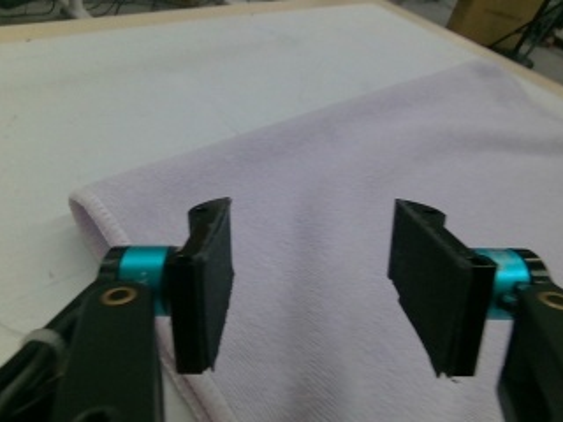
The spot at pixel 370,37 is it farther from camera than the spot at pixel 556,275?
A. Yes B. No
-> A
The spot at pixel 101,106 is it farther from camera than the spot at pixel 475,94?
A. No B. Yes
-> A
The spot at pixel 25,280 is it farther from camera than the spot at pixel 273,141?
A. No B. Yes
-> A
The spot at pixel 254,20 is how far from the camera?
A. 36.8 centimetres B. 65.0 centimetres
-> A
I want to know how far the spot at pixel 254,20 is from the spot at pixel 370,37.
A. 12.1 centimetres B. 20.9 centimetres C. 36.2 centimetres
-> A
